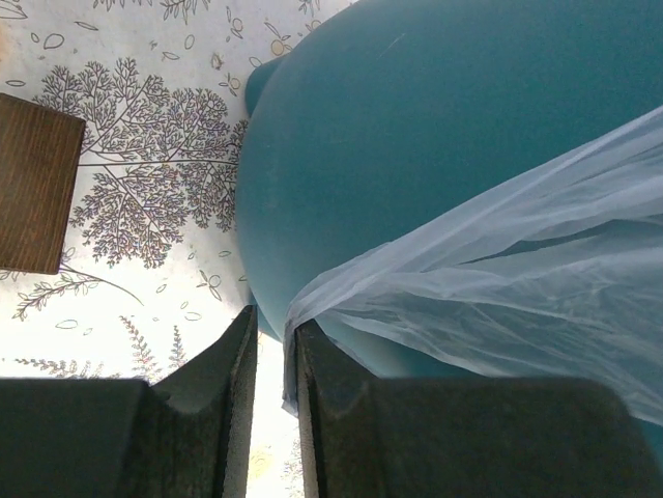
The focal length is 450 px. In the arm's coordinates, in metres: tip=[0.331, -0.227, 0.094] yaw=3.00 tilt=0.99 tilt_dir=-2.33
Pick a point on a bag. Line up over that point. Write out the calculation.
Bag: at (553, 280)
Spot straight below the gripper: (163, 277)
Error right in the image ≈ 0.015 m
Error up in the image ≈ 0.019 m
Image right, in the arm's axes = (cos(yaw), sin(yaw)) = (cos(3.00), sin(3.00)) = (-0.990, 0.141)
Image up, in the arm's axes = (-sin(yaw), cos(yaw)) = (-0.141, -0.990)
Move = error right × image right + error up × image up = 0.015 × (-0.990, 0.141) + 0.019 × (-0.141, -0.990) = (-0.018, -0.017) m
Target = tip + move = (0.331, -0.227) + (-0.018, -0.017) = (0.313, -0.244) m
Distance to move = √((-0.018)² + (-0.017)²) = 0.025 m
Lined up already (within 0.02 m)? 0.025 ≥ 0.02, so no
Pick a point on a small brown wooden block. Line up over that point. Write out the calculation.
Small brown wooden block: at (26, 176)
Spot straight below the gripper: (163, 277)
Error right in the image ≈ -0.058 m
Error up in the image ≈ 0.044 m
Image right, in the arm's axes = (cos(yaw), sin(yaw)) = (cos(3.00), sin(3.00)) = (-0.990, 0.141)
Image up, in the arm's axes = (-sin(yaw), cos(yaw)) = (-0.141, -0.990)
Move = error right × image right + error up × image up = -0.058 × (-0.990, 0.141) + 0.044 × (-0.141, -0.990) = (0.051, -0.052) m
Target = tip + move = (0.331, -0.227) + (0.051, -0.052) = (0.382, -0.279) m
Distance to move = √(0.051² + (-0.052)²) = 0.073 m
Lined up already (within 0.02 m)? 0.073 ≥ 0.02, so no
